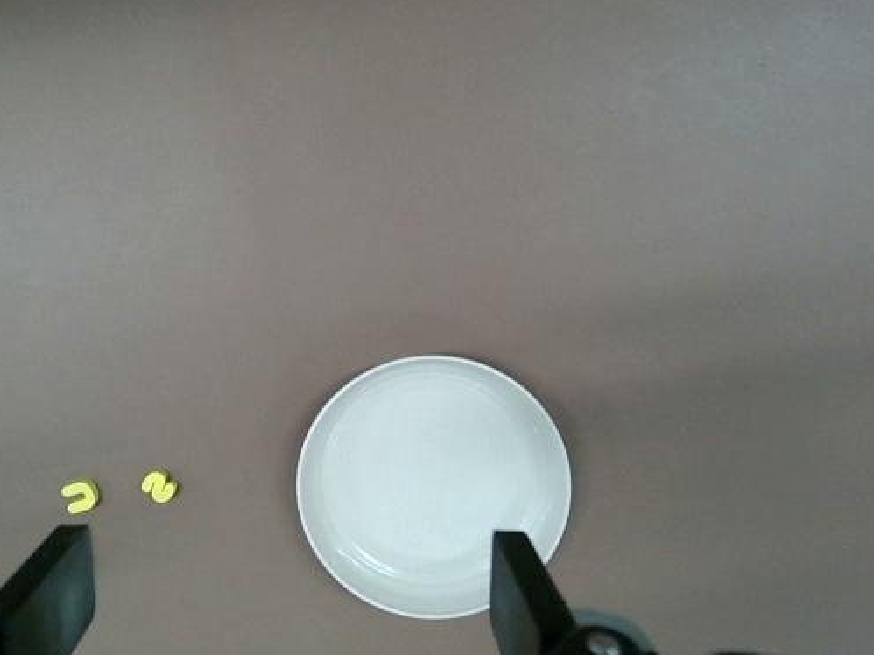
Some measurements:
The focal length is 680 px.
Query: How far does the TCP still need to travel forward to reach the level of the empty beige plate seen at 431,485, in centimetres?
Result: about 33.4 centimetres
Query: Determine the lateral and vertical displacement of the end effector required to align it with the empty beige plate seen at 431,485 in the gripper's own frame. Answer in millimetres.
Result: right by 81 millimetres; down by 121 millimetres
